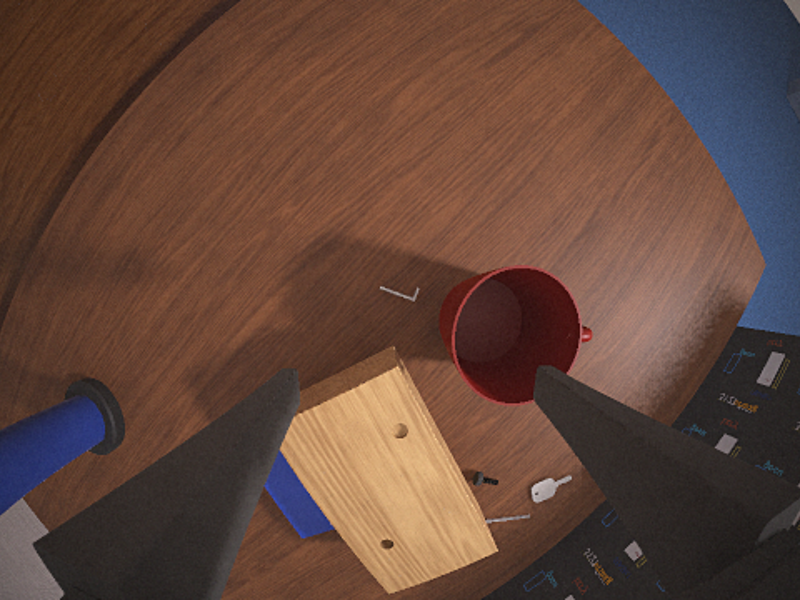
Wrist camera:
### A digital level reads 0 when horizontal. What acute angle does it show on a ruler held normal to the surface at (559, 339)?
4 deg.

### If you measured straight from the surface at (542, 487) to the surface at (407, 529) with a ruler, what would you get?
16.6 cm.

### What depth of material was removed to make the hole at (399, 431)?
0.4 cm.

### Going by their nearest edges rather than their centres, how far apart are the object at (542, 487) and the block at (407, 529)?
5.7 cm.

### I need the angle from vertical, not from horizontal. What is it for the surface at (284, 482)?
90 deg.

